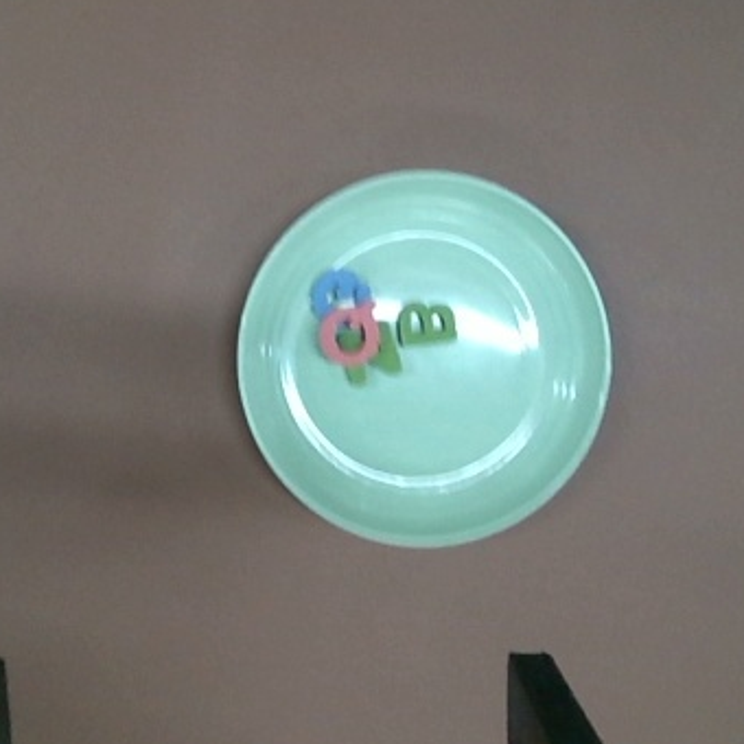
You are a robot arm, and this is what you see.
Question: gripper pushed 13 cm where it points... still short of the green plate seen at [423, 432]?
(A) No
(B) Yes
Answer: (B) Yes

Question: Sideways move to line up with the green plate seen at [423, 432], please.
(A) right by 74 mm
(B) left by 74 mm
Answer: (A) right by 74 mm

